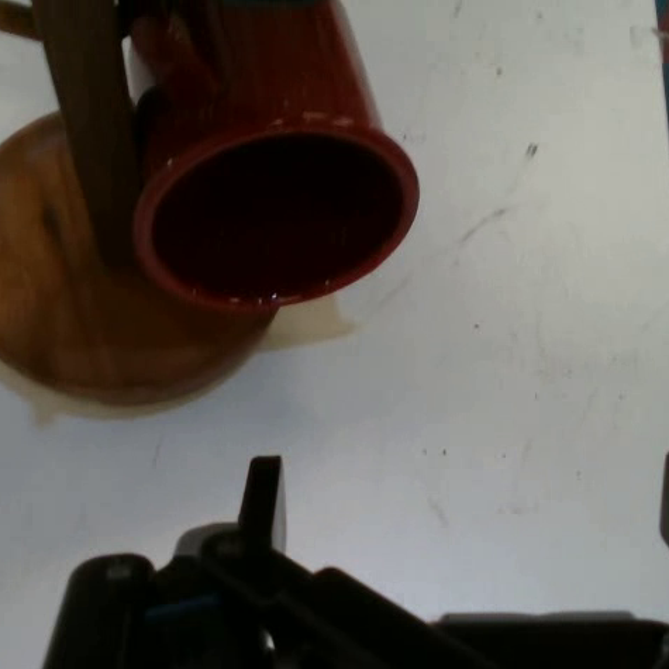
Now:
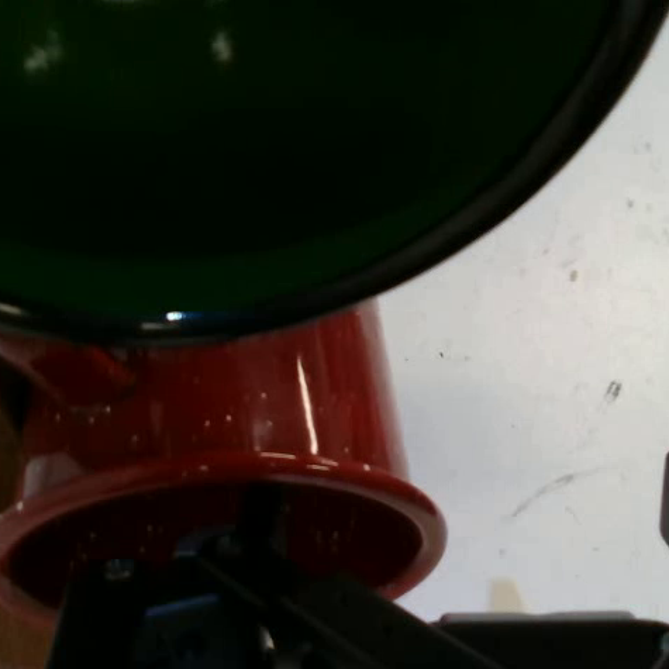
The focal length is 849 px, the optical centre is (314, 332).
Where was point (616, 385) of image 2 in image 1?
[533, 146]
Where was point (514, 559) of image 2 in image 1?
[466, 266]
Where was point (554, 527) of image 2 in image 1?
[493, 243]
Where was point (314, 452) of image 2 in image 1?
[338, 118]
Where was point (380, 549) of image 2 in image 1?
[376, 227]
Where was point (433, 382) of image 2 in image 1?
hidden
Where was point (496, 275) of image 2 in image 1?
[441, 76]
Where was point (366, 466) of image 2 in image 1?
[369, 128]
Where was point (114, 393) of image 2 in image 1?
[212, 99]
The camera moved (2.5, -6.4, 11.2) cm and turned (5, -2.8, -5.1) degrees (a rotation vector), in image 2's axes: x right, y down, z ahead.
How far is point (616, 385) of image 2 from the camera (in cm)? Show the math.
Same point in image 1: (533, 146)
Lens distortion: small
With the camera's turn undone = (533, 146) rotated by (-5, 2.8, 5.1) degrees = (587, 242)
Parallax in y = 242 - 385 = -143 px
Pixels from centre = 242 - 332 = -90 px
Depth = (focal length · move down - pixels from centre · move ahead) / parallax = (849 · (-6.4) - (-90) · 11.2) / (-143) = (-5433.6 - (-1008)) / (-143) = -4425.6 / (-143) = 30.9 cm
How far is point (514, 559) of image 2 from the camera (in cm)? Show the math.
Same point in image 1: (466, 266)
Lens distortion: small
With the camera's turn undone = (466, 266) rotated by (-5, 2.8, 5.1) degrees = (511, 356)
Parallax in y = 356 - 559 = -203 px
Pixels from centre = 356 - 332 = 24 px
Depth = (focal length · move down - pixels from centre · move ahead) / parallax = (849 · (-6.4) - 24 · 11.2) / (-203) = (-5433.6 - 268.8) / (-203) = -5702.4 / (-203) = 28.1 cm
